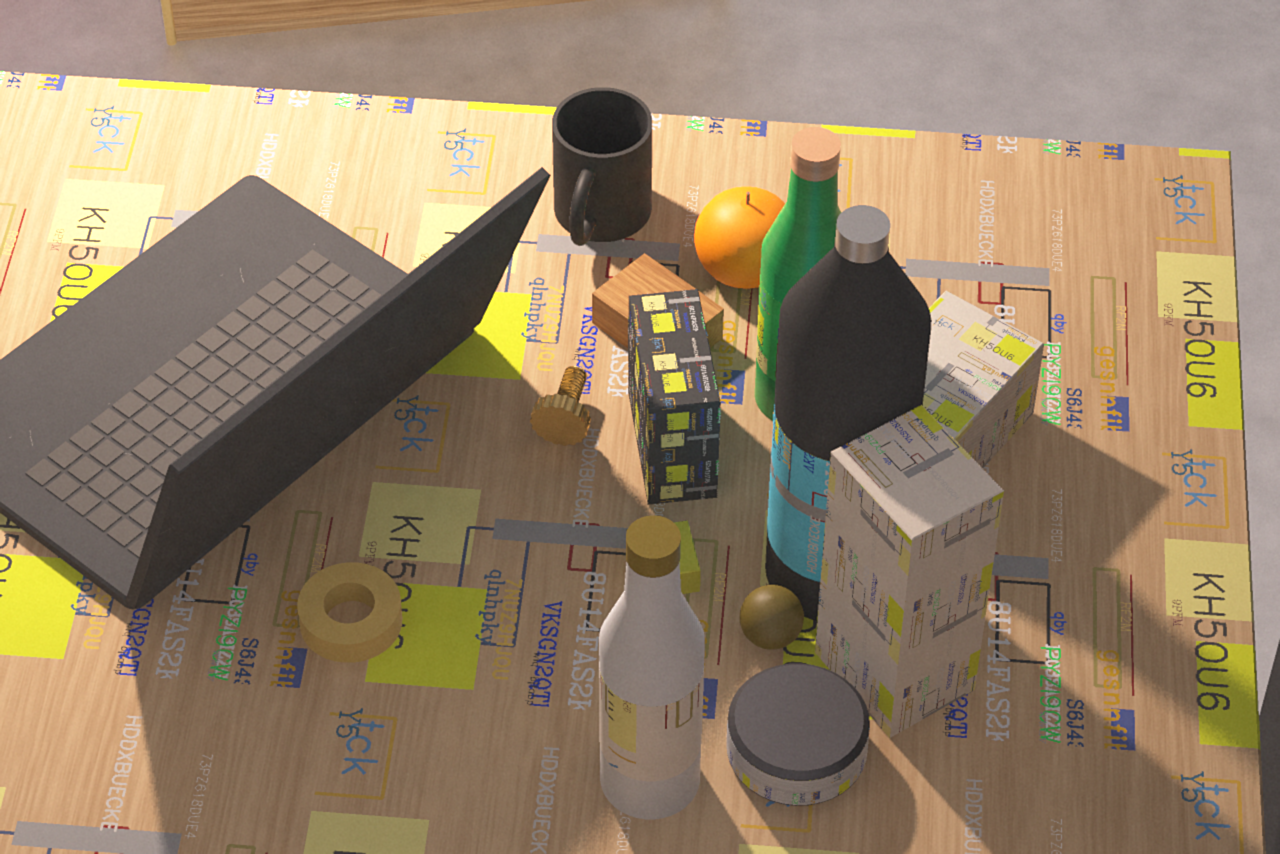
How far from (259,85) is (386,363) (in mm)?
1693

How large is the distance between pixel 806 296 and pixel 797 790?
11.67 inches

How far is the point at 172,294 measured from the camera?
2.121m

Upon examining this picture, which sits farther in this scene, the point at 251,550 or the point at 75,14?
the point at 75,14

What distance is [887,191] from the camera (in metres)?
2.205

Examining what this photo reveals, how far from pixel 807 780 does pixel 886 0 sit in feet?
6.601

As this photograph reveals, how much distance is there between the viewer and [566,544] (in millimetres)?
1997

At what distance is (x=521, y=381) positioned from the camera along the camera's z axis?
82.18 inches

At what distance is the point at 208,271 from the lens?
2135mm

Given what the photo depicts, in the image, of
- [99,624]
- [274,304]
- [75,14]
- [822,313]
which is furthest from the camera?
[75,14]

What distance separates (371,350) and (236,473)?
0.372 ft

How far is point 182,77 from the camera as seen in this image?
362.3 cm

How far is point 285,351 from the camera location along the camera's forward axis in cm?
208.6

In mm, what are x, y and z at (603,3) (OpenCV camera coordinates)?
(-43, -501, 3709)

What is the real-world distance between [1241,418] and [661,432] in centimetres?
39.8

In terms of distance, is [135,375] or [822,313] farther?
[135,375]

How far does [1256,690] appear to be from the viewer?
6.322ft

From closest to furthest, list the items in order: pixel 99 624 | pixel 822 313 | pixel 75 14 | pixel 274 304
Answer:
pixel 822 313
pixel 99 624
pixel 274 304
pixel 75 14

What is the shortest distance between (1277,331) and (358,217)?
1479mm

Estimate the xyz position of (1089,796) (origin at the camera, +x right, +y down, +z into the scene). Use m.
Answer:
(0.269, 0.221, 1.874)

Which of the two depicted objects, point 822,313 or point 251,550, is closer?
point 822,313

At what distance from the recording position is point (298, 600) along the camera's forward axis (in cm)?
194.3

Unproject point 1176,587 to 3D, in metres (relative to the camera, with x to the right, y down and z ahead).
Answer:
(0.338, 0.101, 1.977)
